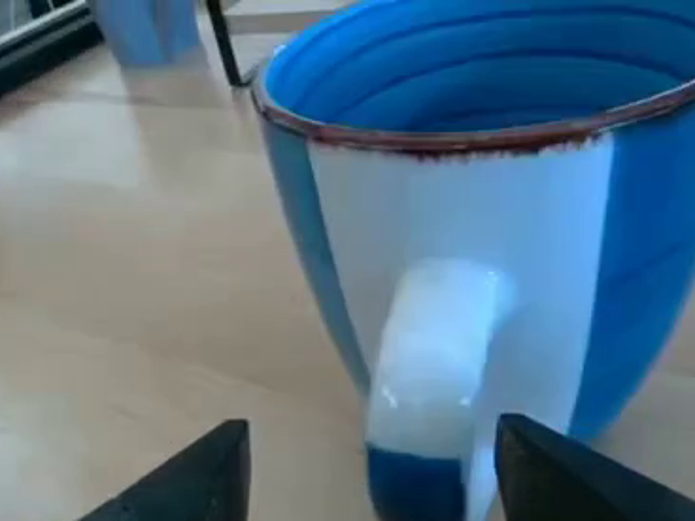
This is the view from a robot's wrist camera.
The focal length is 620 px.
If they were matching objects, which would take up fewer pixels in this wrist-camera shot, the blue mug at (x=603, y=85) or the handle at (x=456, y=299)?
[a] the handle [b] the blue mug
=> b
If the camera image is displayed rotated a half-turn, which side, left or right, would the blue mug at (x=603, y=85) be on relative to the handle at (x=456, y=299)?
[a] right [b] left
=> b
If you're looking at the handle at (x=456, y=299) in the image and want to look at the blue mug at (x=603, y=85) next, which way do you shift your gaze, right or left?
[a] right [b] left
=> a
